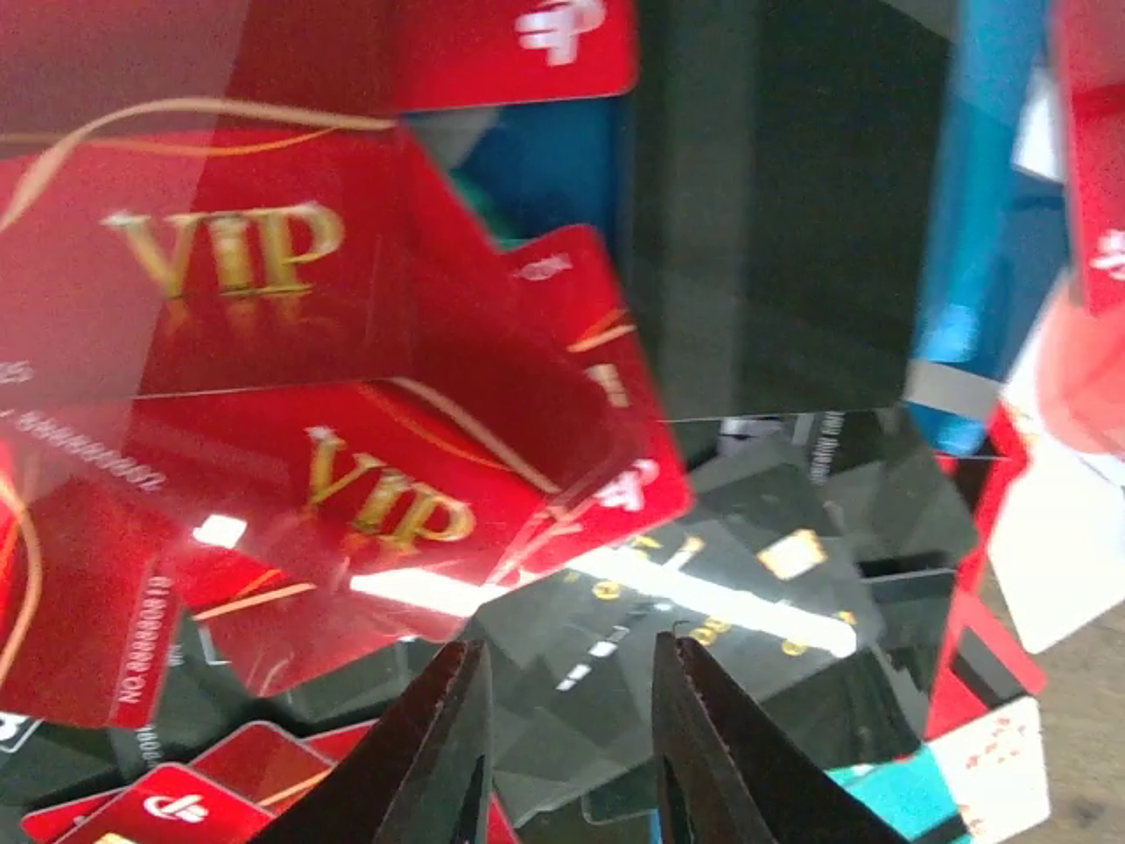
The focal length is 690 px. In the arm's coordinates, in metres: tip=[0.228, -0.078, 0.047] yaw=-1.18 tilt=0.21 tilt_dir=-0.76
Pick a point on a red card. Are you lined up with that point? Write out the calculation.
Red card: at (173, 807)
Spot straight below the gripper: (541, 569)
Gap right in the picture: about -0.072 m
Gap up in the picture: about -0.046 m
Picture right, in the arm's axes = (cos(yaw), sin(yaw)) = (cos(-1.18), sin(-1.18)) = (0.381, -0.925)
Picture up, in the arm's axes = (-sin(yaw), cos(yaw)) = (0.925, 0.381)
Move = gap right * picture right + gap up * picture up = -0.072 * (0.381, -0.925) + (-0.046) * (0.925, 0.381) = (-0.070, 0.049) m
Goal = tip + move = (0.228, -0.078) + (-0.070, 0.049) = (0.158, -0.029) m
Distance to move = sqrt((-0.070)^2 + 0.049^2) = 0.085 m
Lined up (within 0.02 m)? 0.085 >= 0.02, so no
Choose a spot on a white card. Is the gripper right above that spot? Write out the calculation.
White card: at (990, 760)
Spot straight below the gripper: (541, 569)
Gap right in the picture: about 0.124 m
Gap up in the picture: about -0.087 m
Picture right, in the arm's axes = (cos(yaw), sin(yaw)) = (cos(-1.18), sin(-1.18)) = (0.381, -0.925)
Picture up, in the arm's axes = (-sin(yaw), cos(yaw)) = (0.925, 0.381)
Move = gap right * picture right + gap up * picture up = 0.124 * (0.381, -0.925) + (-0.087) * (0.925, 0.381) = (-0.033, -0.148) m
Goal = tip + move = (0.228, -0.078) + (-0.033, -0.148) = (0.195, -0.226) m
Distance to move = sqrt((-0.033)^2 + (-0.148)^2) = 0.152 m
Lined up (within 0.02 m)? 0.152 >= 0.02, so no
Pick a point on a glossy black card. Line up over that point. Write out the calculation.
Glossy black card: at (791, 113)
Spot straight below the gripper: (541, 569)
Gap right in the picture: about 0.042 m
Gap up in the picture: about 0.075 m
Picture right, in the arm's axes = (cos(yaw), sin(yaw)) = (cos(-1.18), sin(-1.18)) = (0.381, -0.925)
Picture up, in the arm's axes = (-sin(yaw), cos(yaw)) = (0.925, 0.381)
Move = gap right * picture right + gap up * picture up = 0.042 * (0.381, -0.925) + 0.075 * (0.925, 0.381) = (0.085, -0.010) m
Goal = tip + move = (0.228, -0.078) + (0.085, -0.010) = (0.313, -0.088) m
Distance to move = sqrt(0.085^2 + (-0.010)^2) = 0.086 m
Already lined up (within 0.02 m)? 0.086 >= 0.02, so no
